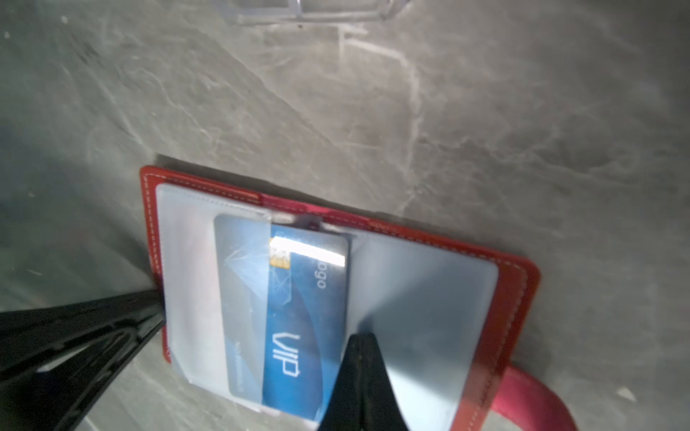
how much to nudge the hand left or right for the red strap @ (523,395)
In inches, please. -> 2.3 inches right, more or less.
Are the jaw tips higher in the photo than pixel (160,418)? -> Yes.
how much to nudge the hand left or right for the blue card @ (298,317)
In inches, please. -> 0.9 inches left, more or less.
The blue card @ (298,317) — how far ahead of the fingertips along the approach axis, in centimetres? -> 0.8 centimetres.
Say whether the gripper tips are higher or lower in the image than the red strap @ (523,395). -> The gripper tips are higher in the image.
